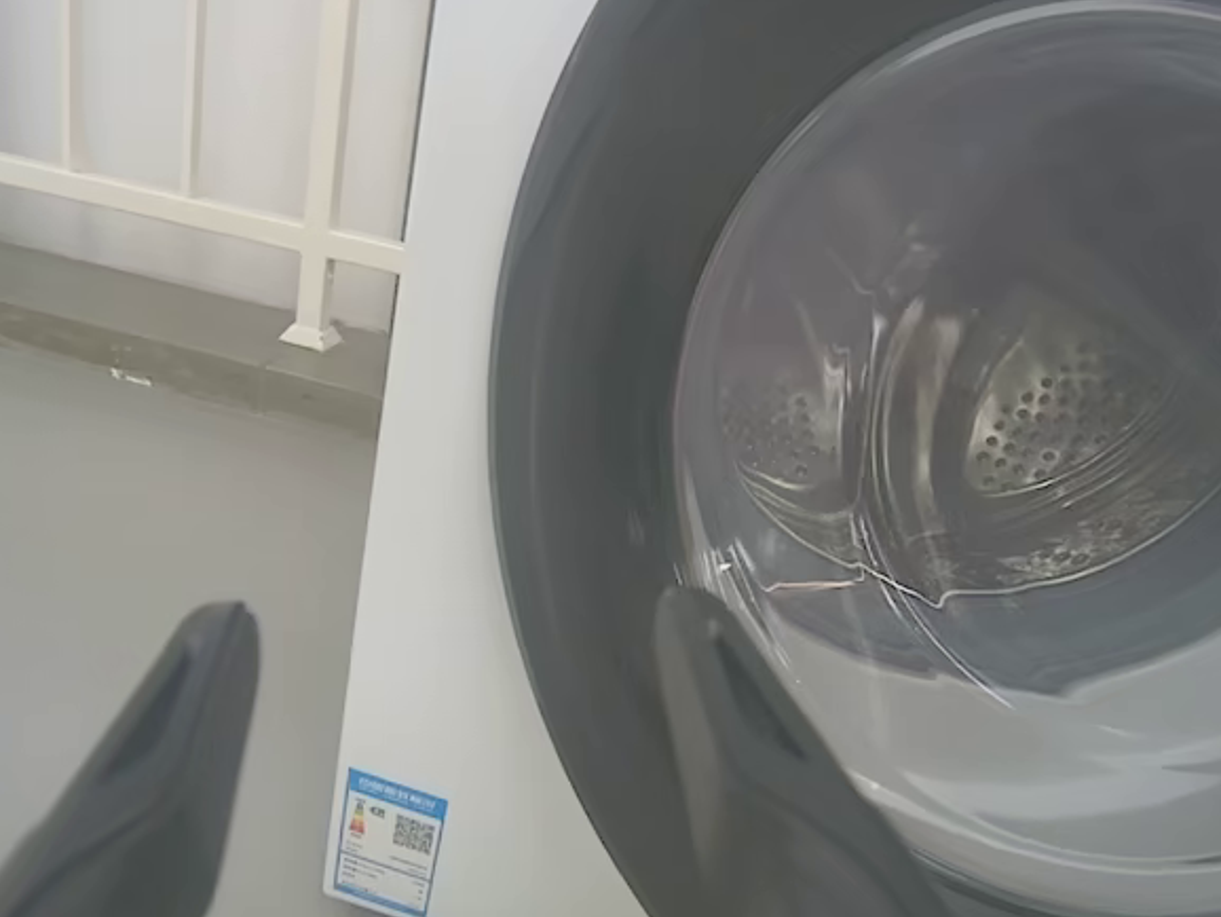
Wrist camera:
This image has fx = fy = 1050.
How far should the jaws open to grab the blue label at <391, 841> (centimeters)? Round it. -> 6 centimeters
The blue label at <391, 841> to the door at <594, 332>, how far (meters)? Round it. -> 0.36 meters
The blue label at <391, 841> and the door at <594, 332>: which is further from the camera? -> the blue label
